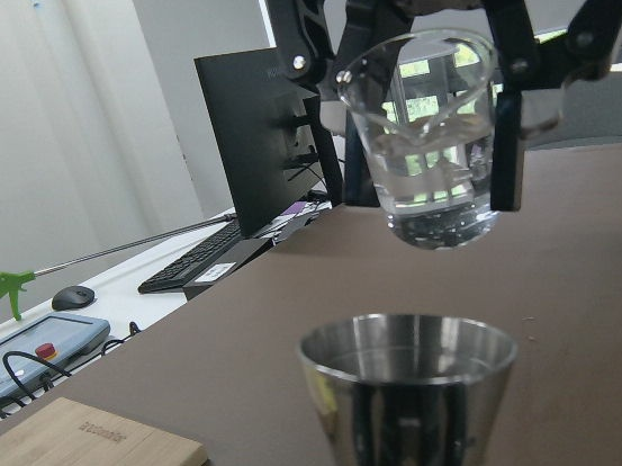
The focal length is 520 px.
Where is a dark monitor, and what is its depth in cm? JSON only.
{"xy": [259, 110], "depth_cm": 101.9}
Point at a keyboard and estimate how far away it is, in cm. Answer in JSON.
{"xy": [198, 259], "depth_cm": 123.7}
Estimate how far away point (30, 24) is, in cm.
228.2
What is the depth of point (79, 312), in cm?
116.5
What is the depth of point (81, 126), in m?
2.352
